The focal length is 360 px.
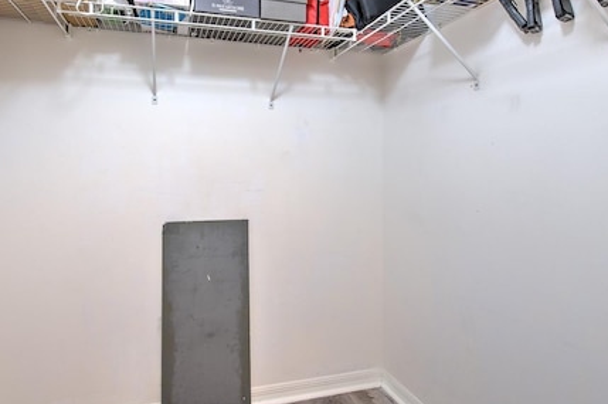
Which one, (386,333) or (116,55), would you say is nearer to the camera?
(116,55)

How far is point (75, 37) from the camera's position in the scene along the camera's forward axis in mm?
1508

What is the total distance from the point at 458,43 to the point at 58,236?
6.67ft

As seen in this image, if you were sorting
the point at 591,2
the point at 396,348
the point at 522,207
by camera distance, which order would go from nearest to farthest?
the point at 591,2
the point at 522,207
the point at 396,348

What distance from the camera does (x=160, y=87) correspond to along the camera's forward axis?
1669 millimetres

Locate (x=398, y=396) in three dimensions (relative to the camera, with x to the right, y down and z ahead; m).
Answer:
(0.50, 1.06, 2.14)

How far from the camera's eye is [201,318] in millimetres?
1819

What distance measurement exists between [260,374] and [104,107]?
162 cm

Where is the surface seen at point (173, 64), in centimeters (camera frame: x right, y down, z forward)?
(-66, -69, 168)

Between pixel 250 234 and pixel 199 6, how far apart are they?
3.71 ft

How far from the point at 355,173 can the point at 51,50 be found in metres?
1.68

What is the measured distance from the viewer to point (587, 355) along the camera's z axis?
4.15 ft

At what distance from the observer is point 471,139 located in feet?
5.28

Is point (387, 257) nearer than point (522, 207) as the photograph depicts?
No

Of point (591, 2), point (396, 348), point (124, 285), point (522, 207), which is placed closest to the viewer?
point (591, 2)

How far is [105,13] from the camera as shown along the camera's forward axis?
1334 millimetres

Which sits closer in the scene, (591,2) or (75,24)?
(591,2)

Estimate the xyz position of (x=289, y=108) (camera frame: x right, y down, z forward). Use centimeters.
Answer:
(-9, -52, 193)

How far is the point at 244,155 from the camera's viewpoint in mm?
1867

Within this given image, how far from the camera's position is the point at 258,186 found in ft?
6.28

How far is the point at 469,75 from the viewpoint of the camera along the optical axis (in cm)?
159

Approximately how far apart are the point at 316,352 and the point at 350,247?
2.05 feet

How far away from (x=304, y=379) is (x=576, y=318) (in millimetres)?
1349
